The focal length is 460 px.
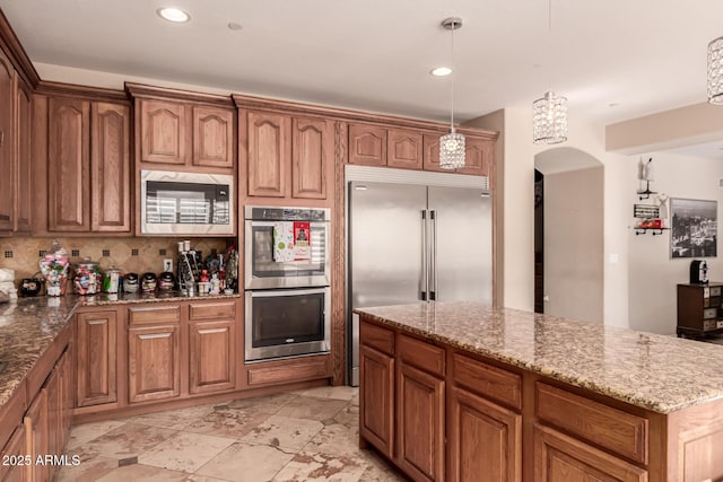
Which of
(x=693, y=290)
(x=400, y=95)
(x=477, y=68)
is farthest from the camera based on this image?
(x=693, y=290)

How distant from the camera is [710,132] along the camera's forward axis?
4551mm

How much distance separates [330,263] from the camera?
3.96 meters

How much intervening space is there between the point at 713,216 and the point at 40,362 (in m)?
8.57

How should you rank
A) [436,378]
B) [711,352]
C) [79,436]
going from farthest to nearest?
[79,436], [436,378], [711,352]

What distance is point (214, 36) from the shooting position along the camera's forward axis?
305cm

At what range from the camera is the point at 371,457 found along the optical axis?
8.97 feet

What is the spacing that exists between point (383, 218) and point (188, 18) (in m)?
2.15

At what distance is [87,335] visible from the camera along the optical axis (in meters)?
3.15

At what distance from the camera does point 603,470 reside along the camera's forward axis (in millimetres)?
1362

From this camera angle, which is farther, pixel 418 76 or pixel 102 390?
pixel 418 76

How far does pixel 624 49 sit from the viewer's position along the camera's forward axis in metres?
3.27

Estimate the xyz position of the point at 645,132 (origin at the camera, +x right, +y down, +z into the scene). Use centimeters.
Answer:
(318, -121, 510)

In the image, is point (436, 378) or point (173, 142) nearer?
point (436, 378)

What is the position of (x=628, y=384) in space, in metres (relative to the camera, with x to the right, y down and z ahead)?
(0.78, 0.42, 1.34)

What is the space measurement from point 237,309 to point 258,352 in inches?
15.5

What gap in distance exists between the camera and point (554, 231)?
20.3 ft

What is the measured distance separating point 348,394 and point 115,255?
2.26 m

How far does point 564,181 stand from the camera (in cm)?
595

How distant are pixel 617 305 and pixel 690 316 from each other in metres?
1.73

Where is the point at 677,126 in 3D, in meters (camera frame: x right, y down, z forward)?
(3.33, -1.20, 4.81)

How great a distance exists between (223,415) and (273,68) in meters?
2.71

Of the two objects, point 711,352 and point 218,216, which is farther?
point 218,216
